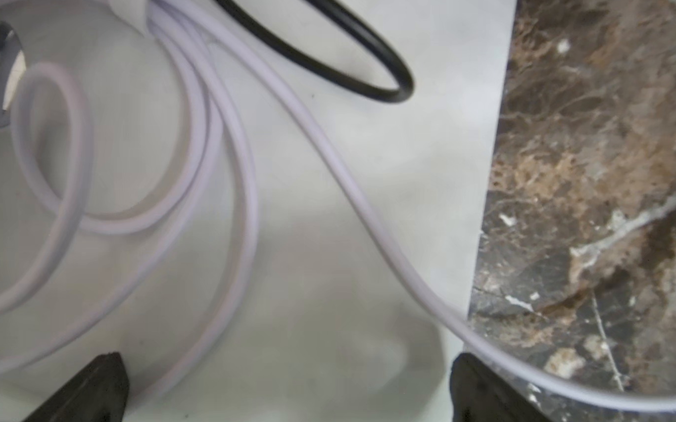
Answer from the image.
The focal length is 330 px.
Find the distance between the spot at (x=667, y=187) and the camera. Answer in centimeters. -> Around 13.4 cm.
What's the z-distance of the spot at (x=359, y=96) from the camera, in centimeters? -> Around 9.7 cm.
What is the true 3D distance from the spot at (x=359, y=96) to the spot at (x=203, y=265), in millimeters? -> Around 65 mm.
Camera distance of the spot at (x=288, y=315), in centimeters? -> Around 10.2 cm.
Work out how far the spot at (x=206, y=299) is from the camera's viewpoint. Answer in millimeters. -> Around 97 mm.
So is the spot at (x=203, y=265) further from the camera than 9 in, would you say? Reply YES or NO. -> NO.
